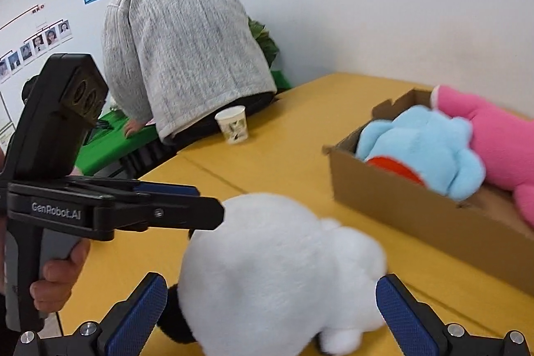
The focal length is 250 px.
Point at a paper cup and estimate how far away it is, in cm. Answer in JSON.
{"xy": [232, 120], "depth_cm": 53.0}
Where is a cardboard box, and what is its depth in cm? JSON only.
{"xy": [484, 232], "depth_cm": 18.3}
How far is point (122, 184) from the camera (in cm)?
16.0
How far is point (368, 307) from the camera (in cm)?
17.6
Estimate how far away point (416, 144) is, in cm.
24.6
